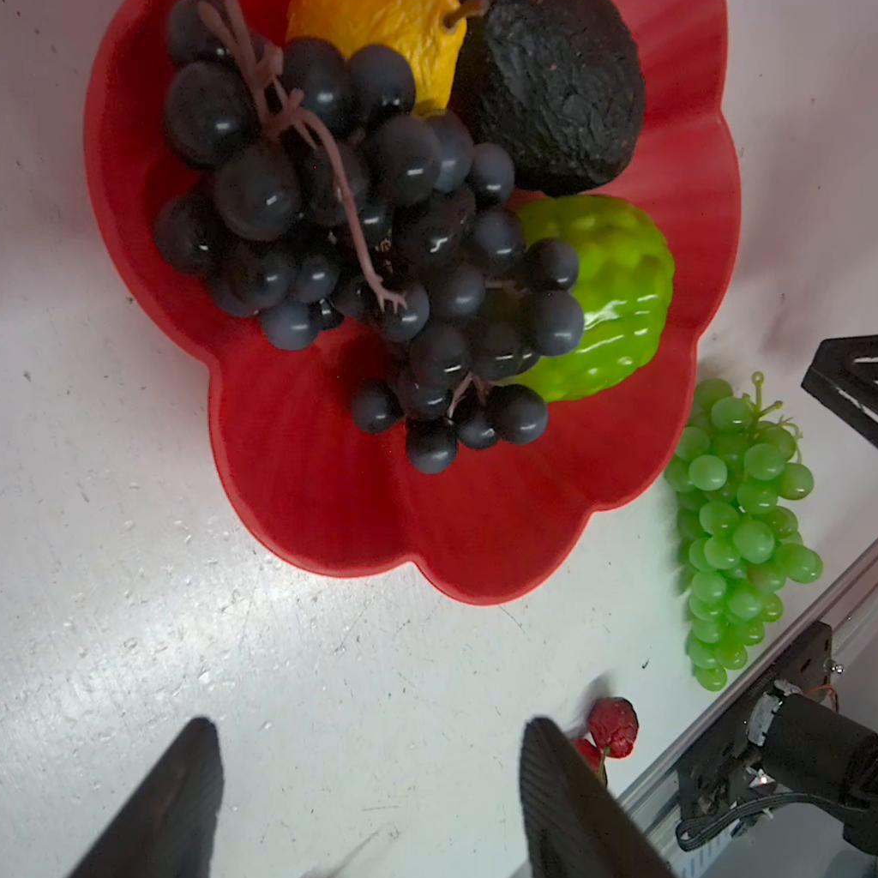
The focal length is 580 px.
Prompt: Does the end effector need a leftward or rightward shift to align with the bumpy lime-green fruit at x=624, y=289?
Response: right

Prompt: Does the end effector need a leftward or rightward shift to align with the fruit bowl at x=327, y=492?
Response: left

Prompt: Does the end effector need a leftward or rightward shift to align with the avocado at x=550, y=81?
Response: right

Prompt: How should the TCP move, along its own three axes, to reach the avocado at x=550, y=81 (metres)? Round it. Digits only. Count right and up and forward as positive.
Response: 0.06, 0.10, 0.15

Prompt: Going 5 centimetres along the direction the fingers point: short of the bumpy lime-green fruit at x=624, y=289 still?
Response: yes

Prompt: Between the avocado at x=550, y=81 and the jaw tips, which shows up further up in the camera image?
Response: the avocado at x=550, y=81

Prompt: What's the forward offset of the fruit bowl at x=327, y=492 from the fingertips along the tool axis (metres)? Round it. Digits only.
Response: 0.10

